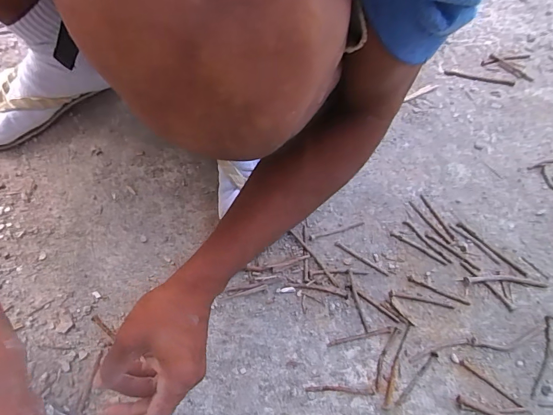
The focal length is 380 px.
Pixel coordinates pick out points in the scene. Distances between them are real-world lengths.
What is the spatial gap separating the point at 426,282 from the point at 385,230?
0.080 meters

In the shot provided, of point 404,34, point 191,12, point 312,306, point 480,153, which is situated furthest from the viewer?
point 480,153

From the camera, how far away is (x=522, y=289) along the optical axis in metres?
0.474

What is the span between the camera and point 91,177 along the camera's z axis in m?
0.509

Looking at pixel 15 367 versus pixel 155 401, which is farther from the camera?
pixel 155 401

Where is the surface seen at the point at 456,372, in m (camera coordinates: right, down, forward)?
(0.199, 0.185, 0.423)

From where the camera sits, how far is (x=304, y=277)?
459 mm

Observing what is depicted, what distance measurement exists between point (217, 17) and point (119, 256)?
1.285 ft

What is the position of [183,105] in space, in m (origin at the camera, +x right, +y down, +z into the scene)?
(-0.037, -0.040, 0.151)

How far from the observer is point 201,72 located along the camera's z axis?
13.9 centimetres

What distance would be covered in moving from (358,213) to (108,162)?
35.1cm

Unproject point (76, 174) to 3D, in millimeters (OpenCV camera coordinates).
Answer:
(-279, -45, 509)

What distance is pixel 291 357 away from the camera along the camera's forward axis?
416 mm

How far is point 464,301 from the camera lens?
0.464 meters

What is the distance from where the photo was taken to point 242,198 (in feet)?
1.095

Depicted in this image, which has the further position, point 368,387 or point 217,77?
point 368,387

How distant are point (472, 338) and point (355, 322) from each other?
131 mm

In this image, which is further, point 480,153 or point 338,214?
point 480,153

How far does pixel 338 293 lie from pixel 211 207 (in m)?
0.197

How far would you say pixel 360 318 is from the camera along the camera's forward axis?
442mm

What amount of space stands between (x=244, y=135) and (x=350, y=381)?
0.344m

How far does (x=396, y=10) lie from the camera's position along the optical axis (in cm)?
19.0

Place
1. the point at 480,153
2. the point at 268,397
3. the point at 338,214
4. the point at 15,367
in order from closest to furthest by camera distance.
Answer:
1. the point at 15,367
2. the point at 268,397
3. the point at 338,214
4. the point at 480,153
